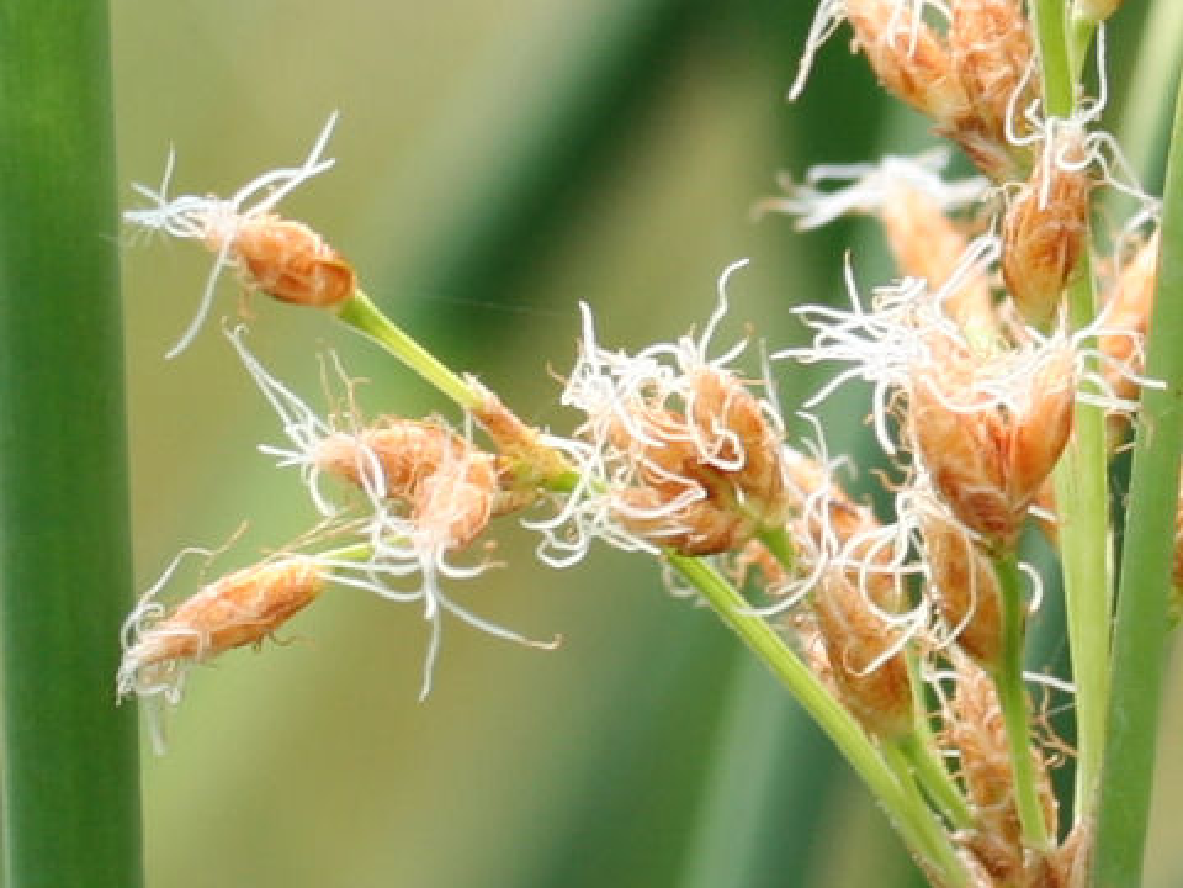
The flower spikelet at (x=678, y=442) appears at a camera distance of nine centimetres.
Measured point to point, the white feathery stigma at (x=220, y=215) and the smooth green stem at (x=1085, y=561) are three centimetres apart.
The vector from pixel (x=1026, y=450) to the flower spikelet at (x=678, y=442) has a length of one centimetre.
The smooth green stem at (x=1085, y=561) lies at roughly nine centimetres from the camera.
From where the picture was taken, the white feathery stigma at (x=220, y=215) is about nine centimetres away.
The camera sees pixel (x=1026, y=450) at a depth of nine centimetres.
